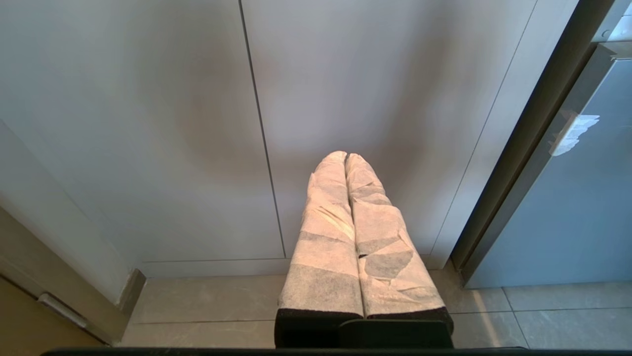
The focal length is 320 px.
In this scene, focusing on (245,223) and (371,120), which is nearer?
(371,120)

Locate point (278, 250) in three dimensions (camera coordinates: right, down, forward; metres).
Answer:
(-0.106, 0.223, 1.010)

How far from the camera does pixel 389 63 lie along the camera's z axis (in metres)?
0.570

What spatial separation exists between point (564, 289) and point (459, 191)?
1.980 ft

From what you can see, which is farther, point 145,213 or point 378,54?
point 145,213

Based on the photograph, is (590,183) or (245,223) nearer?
(590,183)

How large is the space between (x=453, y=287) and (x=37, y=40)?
120.2cm

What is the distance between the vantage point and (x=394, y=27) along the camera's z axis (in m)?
0.526

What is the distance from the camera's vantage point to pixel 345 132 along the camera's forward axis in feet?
2.238

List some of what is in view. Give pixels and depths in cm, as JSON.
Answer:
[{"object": "white cabinet doors", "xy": [148, 124], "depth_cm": 64.9}]

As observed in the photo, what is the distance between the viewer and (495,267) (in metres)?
0.947

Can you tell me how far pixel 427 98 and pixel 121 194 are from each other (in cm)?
73.0

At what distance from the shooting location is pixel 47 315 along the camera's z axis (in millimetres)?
758

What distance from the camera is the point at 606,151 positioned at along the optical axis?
62.0 cm

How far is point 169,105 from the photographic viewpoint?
0.620m

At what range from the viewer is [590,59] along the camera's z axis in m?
0.547

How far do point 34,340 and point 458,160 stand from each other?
40.57 inches

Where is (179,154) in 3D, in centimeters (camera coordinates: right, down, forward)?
(-28.6, -5.4, 70.7)
